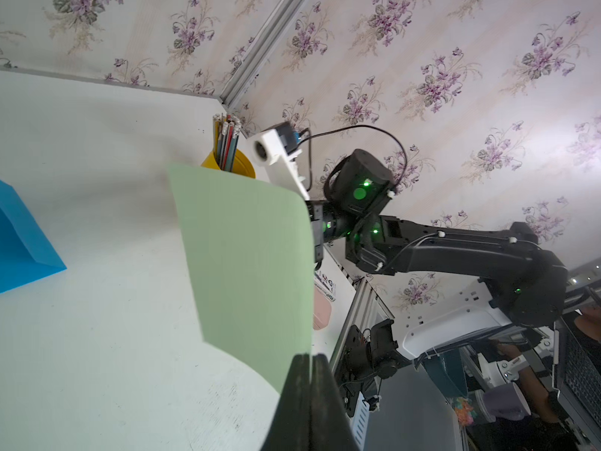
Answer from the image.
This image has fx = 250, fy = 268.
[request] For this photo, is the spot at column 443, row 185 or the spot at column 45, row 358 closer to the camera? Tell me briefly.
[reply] I'd say the spot at column 45, row 358.
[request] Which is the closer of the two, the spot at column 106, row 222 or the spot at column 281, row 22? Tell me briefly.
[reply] the spot at column 106, row 222
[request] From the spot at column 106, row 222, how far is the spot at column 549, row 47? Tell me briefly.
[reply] Looks like 959 mm.
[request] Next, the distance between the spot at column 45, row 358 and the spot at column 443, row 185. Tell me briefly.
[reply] It comes to 854 mm.
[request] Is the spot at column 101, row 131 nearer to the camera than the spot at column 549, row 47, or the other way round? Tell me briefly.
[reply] The spot at column 101, row 131 is closer.
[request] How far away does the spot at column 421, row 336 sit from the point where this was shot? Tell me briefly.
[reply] Roughly 461 mm.
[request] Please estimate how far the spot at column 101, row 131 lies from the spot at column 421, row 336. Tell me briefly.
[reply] Approximately 671 mm.
